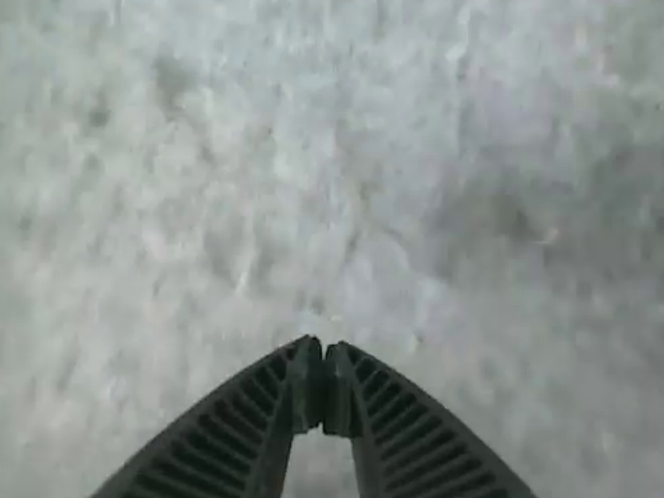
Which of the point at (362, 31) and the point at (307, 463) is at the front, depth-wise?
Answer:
the point at (362, 31)
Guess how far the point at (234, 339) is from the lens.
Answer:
186 mm
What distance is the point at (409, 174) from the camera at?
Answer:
173 mm
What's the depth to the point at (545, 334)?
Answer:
182 mm
